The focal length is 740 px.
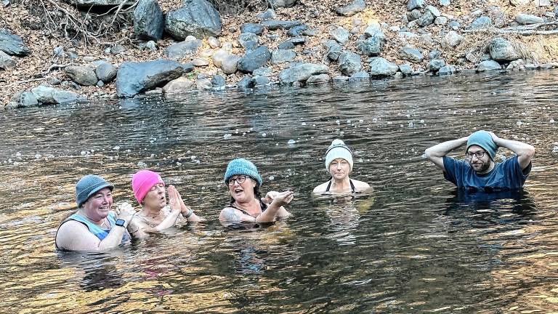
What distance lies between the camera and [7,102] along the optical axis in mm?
28594

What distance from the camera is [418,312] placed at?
5.43 metres

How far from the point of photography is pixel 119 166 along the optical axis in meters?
14.1

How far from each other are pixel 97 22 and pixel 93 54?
110 inches

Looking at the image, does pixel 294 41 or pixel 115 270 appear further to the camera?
pixel 294 41

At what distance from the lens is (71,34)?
34.3 meters

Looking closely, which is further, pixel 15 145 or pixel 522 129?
pixel 15 145

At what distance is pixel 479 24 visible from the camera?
3052cm

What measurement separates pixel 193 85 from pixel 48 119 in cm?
788

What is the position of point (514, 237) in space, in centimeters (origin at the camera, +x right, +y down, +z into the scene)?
(235, 80, 737)

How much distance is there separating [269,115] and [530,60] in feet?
42.7

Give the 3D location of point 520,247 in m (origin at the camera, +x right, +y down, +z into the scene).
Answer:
(2.28, 0.85, 6.94)

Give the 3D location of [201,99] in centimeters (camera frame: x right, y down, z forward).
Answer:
(-275, -203, 2617)

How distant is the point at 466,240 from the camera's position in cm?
741

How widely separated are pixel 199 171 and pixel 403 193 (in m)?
4.32

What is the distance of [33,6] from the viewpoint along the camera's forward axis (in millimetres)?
34812

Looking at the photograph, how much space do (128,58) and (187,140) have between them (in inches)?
654

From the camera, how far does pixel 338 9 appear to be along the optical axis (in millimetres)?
33500

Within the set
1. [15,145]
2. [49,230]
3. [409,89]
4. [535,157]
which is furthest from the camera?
[409,89]

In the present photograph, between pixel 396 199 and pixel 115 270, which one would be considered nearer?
pixel 115 270

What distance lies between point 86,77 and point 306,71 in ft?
29.7

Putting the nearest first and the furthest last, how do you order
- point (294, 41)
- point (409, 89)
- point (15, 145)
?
1. point (15, 145)
2. point (409, 89)
3. point (294, 41)

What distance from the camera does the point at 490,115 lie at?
16.5m
